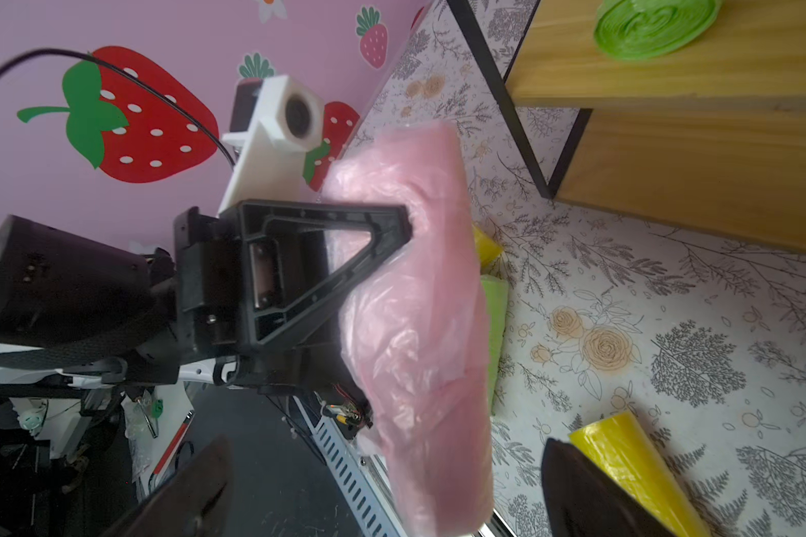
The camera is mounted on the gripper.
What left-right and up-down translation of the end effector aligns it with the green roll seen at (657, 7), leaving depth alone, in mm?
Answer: 135mm to the right and 121mm up, roughly.
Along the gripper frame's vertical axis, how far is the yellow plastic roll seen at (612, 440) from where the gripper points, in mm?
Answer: The up/down offset of the yellow plastic roll seen at (612, 440) from the tool axis, in the gripper frame, is 139mm down.
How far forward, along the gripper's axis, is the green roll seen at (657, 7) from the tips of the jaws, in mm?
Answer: 146mm more.
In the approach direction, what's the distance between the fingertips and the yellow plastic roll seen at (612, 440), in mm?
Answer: Around 122mm forward.
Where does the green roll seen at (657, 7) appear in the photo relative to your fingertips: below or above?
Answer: In the photo, the green roll seen at (657, 7) is above the fingertips.
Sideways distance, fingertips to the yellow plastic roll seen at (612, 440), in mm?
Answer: 176mm to the right to line up with the yellow plastic roll seen at (612, 440).
